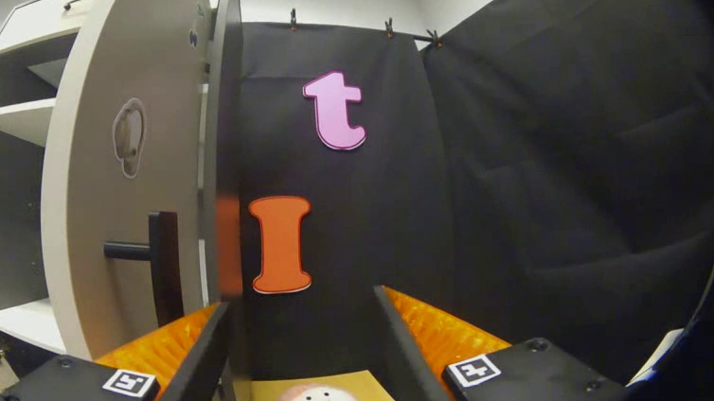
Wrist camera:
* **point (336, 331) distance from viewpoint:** 834 mm
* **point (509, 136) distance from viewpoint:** 807 mm
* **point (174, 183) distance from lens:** 226 mm
